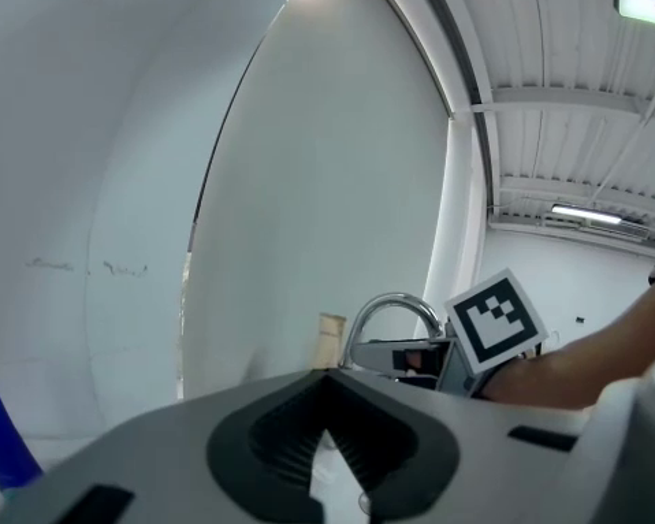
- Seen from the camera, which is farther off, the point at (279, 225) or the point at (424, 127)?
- My answer is the point at (424, 127).
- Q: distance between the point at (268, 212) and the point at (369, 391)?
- About 15.5 inches.
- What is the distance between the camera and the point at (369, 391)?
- 2.9 inches, roughly.
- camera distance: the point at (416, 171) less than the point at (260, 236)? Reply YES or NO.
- NO
